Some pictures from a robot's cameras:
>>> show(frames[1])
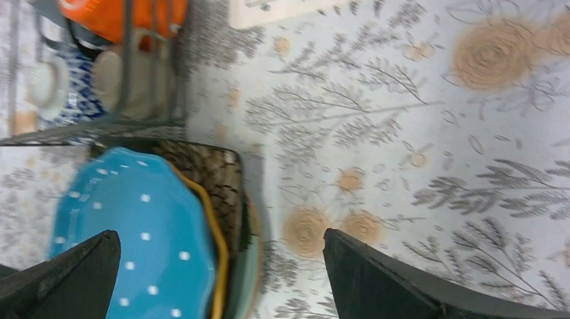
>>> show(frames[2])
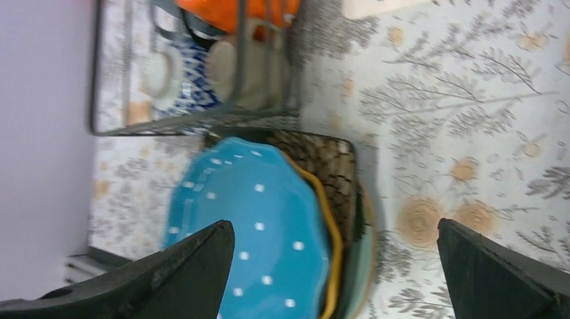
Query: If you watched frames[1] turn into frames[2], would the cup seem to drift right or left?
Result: right
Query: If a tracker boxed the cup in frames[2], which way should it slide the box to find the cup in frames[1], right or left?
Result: left
